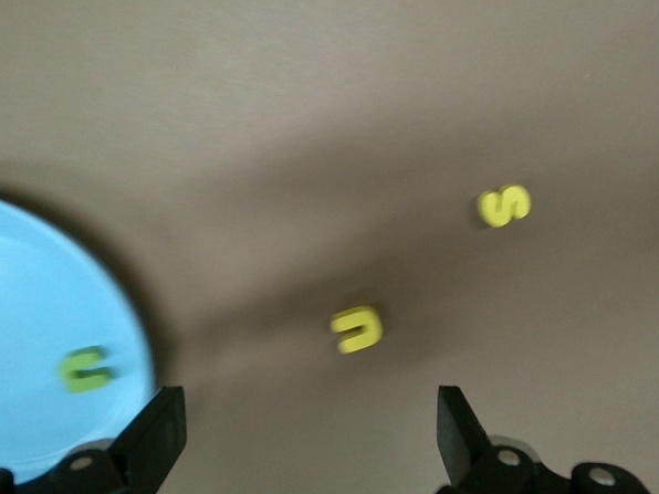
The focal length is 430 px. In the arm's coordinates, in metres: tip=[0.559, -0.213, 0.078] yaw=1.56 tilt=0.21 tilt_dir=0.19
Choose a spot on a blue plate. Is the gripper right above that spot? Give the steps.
Blue plate: pixel (66, 360)
Going straight down, the gripper lands at: (314, 299)
Error right in the image: about -0.140 m
Error up in the image: about -0.029 m
Image right, in the arm's axes = (cos(yaw), sin(yaw)) = (cos(1.56), sin(1.56)) = (0.011, 1.000)
Image up, in the arm's axes = (-sin(yaw), cos(yaw)) = (-1.000, 0.011)
Move = error right * image right + error up * image up = -0.140 * (0.011, 1.000) + (-0.029) * (-1.000, 0.011) = (0.027, -0.140) m
New position = tip + move = (0.559, -0.213) + (0.027, -0.140) = (0.586, -0.353) m
Length of the move = sqrt(0.027^2 + (-0.140)^2) = 0.143 m
Lined up (within 0.02 m)? 0.143 >= 0.02, so no
